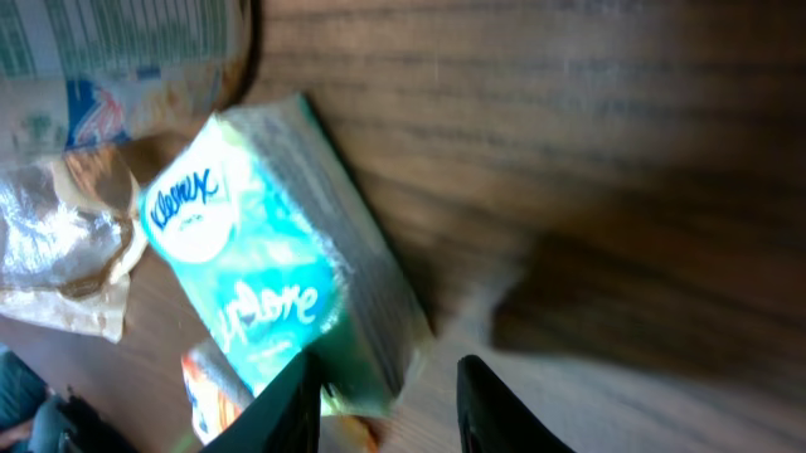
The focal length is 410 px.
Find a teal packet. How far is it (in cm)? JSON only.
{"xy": [265, 234], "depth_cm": 8.3}
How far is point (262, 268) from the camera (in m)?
0.09
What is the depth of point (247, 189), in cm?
8.1
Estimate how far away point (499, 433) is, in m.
0.06
